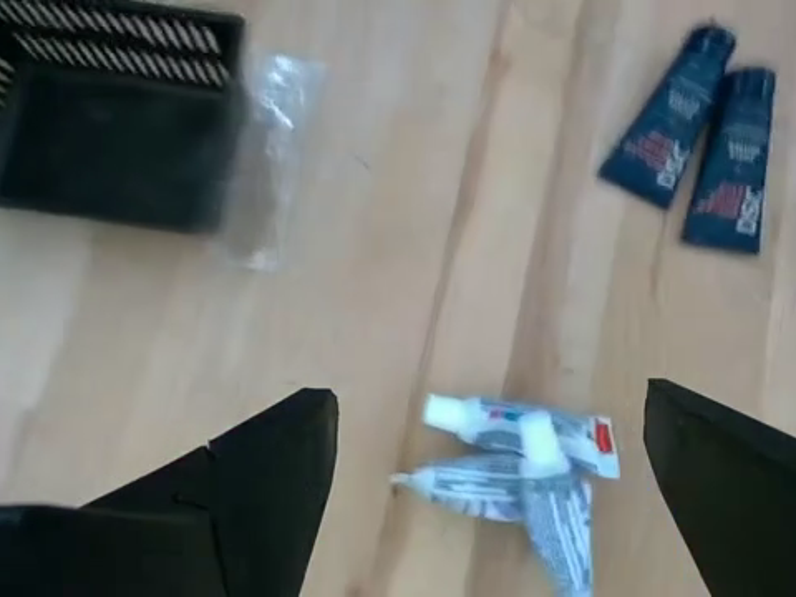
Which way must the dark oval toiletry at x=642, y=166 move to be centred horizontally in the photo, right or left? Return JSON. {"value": "left"}
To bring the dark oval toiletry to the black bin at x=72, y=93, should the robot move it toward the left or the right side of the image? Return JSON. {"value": "left"}
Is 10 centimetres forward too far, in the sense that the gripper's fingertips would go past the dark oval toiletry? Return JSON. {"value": false}
